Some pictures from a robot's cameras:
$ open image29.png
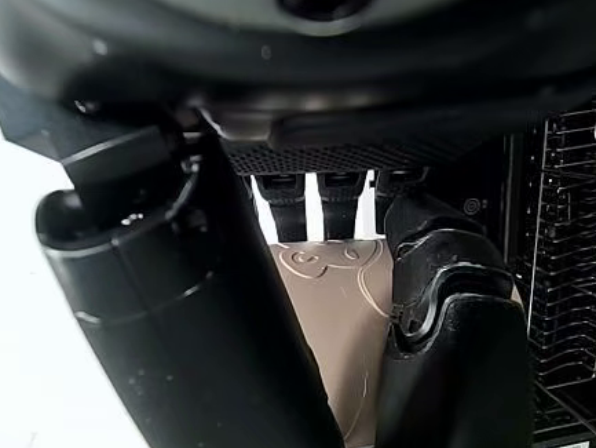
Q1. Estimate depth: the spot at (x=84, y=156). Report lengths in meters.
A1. 0.061

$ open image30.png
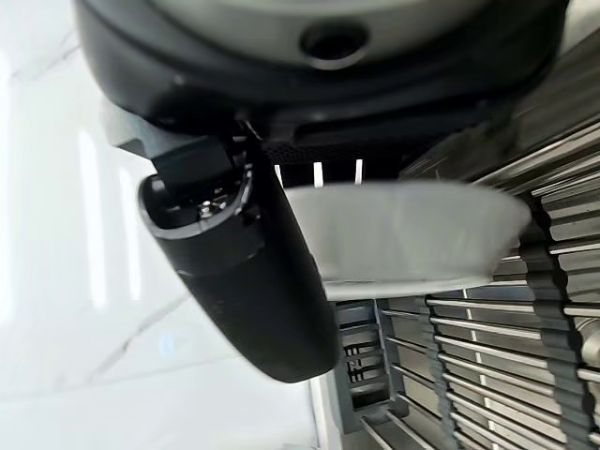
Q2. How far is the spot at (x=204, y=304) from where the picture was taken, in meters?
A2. 0.071

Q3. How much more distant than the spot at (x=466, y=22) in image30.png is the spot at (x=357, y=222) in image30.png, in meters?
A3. 0.078

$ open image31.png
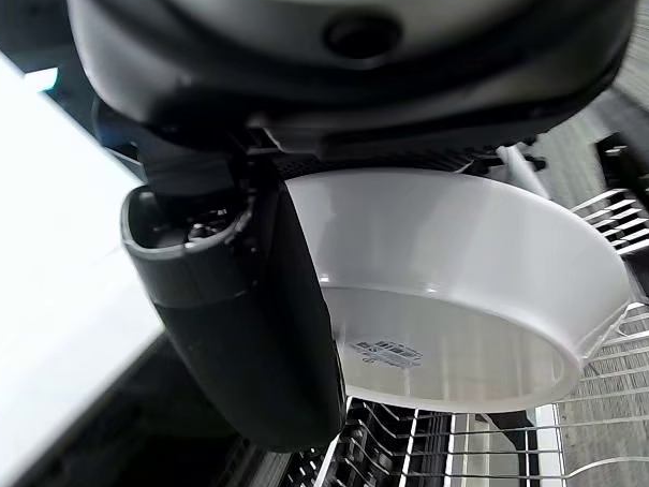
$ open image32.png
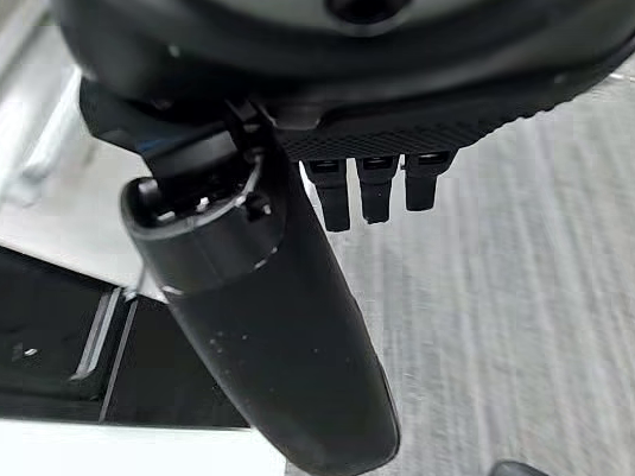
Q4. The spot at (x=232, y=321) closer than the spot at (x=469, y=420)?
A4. yes

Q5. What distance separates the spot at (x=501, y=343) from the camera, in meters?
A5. 0.542

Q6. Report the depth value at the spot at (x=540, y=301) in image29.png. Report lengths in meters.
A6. 0.494

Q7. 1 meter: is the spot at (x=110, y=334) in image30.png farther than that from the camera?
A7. no

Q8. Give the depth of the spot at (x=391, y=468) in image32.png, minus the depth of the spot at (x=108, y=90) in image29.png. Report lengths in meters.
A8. 0.481

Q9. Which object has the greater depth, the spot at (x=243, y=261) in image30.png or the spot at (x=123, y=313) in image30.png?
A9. spot at (x=123, y=313) in image30.png

